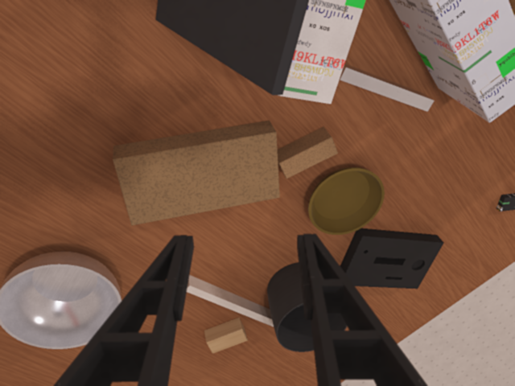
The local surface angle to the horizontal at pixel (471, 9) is 0°.
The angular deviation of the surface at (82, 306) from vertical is 50°.
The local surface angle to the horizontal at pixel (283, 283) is 84°.
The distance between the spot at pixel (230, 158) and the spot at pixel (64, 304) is 27.0 centimeters.
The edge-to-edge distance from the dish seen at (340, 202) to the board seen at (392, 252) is 1.8 centimeters.
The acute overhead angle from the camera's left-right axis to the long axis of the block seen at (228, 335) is 16°.
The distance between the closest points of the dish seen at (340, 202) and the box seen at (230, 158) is 3.9 centimeters.
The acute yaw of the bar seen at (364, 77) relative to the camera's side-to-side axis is 23°.
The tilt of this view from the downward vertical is 36°.
